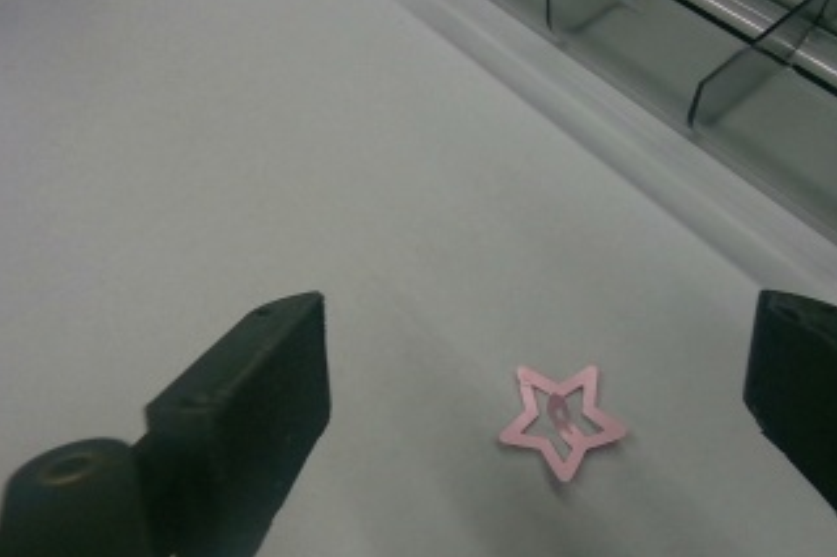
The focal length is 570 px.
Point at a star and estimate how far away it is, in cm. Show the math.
Location: (584, 440)
Opposite edges: (513, 423), (618, 423)
Size in pixels = 618 − 513 = 105 px
True size ≈ 2.5 cm
Depth = focal length × true size ÷ size in pixels = 570 × 2.5 ÷ 105 = 13.6 cm
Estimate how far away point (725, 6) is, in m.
0.19
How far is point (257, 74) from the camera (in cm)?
20.2
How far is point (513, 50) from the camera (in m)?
0.20
